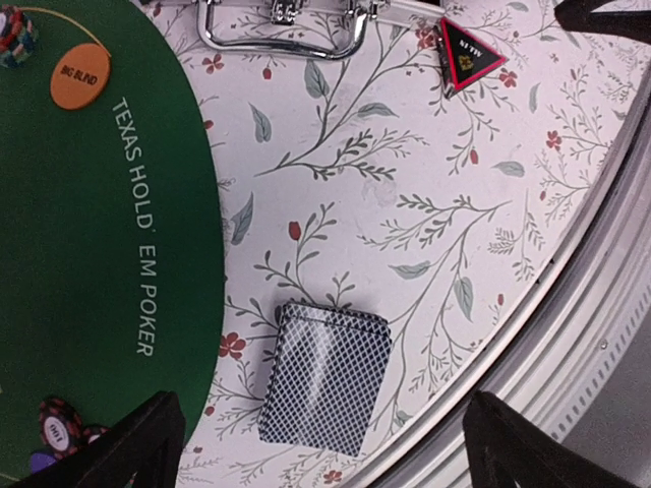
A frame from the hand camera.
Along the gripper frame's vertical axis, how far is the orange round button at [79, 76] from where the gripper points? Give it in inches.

4.3 in up.

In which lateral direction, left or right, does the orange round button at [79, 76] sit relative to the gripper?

Left.

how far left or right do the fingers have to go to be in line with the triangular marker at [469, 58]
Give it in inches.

4.0 in right.

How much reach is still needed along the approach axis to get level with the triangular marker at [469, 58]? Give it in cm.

17.9 cm.

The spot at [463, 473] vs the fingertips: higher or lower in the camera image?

Lower.

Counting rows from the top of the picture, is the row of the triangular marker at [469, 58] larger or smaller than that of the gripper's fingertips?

Smaller.

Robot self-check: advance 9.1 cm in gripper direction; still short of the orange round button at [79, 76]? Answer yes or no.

Yes.

